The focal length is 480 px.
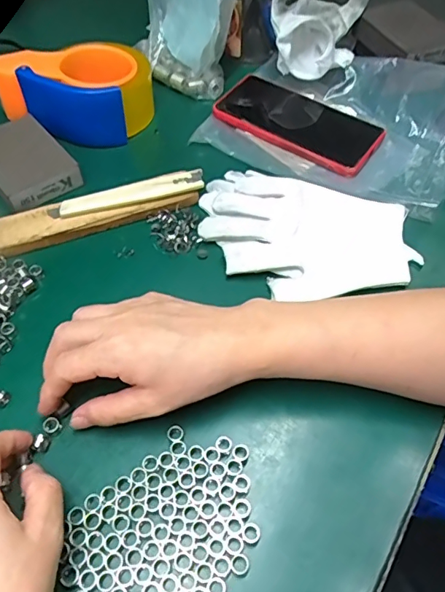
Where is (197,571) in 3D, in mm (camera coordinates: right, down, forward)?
(-14, 153, 259)

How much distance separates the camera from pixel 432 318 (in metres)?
0.301

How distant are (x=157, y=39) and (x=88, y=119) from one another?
15.2 centimetres

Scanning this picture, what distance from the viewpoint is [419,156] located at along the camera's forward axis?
0.475m

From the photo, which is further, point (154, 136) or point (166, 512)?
point (154, 136)

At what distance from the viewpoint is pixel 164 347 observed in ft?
0.924

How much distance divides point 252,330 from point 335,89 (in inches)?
13.69

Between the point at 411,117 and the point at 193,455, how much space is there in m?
0.400

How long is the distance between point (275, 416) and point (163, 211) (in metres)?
0.208

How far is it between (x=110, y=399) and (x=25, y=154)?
0.876 feet

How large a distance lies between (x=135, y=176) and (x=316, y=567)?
405 millimetres

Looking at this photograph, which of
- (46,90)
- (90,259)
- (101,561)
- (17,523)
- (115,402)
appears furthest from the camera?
(46,90)

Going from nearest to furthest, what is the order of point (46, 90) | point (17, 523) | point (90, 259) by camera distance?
point (17, 523), point (90, 259), point (46, 90)

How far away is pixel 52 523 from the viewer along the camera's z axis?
0.801ft

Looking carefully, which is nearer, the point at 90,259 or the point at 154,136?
the point at 90,259

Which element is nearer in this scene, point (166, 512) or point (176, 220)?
point (166, 512)

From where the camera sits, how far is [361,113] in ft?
1.703

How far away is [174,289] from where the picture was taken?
38.8 cm

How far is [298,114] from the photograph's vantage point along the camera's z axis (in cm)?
55.6

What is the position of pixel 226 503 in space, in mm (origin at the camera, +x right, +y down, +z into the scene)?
(2, 124, 281)

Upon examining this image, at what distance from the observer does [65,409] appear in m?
0.315

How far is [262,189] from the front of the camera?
0.428 meters

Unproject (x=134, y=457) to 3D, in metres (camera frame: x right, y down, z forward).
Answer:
(-0.056, 0.103, 0.300)
